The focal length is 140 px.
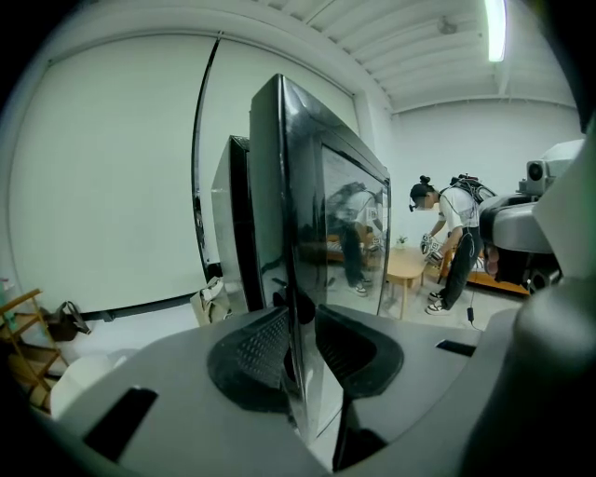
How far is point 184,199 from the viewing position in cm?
66.3

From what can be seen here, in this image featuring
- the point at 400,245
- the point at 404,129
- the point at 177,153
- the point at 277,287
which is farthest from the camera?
the point at 404,129

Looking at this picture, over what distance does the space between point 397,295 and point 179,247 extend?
6.881ft

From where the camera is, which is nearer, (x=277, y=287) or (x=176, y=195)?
(x=277, y=287)

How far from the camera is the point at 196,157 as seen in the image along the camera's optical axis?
0.670 meters

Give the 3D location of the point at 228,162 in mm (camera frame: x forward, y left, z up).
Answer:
(143, 82, 88)

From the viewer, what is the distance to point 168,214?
2.020 feet

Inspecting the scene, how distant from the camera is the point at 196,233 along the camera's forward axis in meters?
0.741

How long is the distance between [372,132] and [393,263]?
1.580m

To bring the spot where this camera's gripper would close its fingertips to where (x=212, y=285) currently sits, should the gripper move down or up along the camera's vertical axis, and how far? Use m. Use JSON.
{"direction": "down", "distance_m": 0.232}

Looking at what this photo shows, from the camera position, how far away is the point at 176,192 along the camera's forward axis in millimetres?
626

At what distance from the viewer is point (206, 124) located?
2.154 feet

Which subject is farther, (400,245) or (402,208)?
(402,208)

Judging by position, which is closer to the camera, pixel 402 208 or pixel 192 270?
pixel 192 270

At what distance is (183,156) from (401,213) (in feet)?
9.229

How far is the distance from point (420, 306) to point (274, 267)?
6.072 feet

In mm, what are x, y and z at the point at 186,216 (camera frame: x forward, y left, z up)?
(682, 645, 124)

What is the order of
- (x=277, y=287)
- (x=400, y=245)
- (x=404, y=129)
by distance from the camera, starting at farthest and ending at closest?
(x=404, y=129)
(x=400, y=245)
(x=277, y=287)

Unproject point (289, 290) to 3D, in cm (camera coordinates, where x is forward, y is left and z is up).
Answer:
(10.1, 0.7, -3.9)

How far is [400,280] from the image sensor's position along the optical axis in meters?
0.958

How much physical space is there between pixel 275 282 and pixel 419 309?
1801 millimetres

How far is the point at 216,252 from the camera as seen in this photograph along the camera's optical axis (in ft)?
2.733

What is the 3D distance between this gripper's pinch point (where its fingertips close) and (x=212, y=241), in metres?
0.894

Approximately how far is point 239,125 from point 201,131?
262mm

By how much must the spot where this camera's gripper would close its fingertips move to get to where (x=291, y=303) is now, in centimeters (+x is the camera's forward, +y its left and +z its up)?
(-0.9, 1.3, 0.4)

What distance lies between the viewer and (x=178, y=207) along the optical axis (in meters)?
0.645

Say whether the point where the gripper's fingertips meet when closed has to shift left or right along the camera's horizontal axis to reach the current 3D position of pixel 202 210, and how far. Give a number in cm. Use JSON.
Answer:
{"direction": "left", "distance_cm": 59.4}
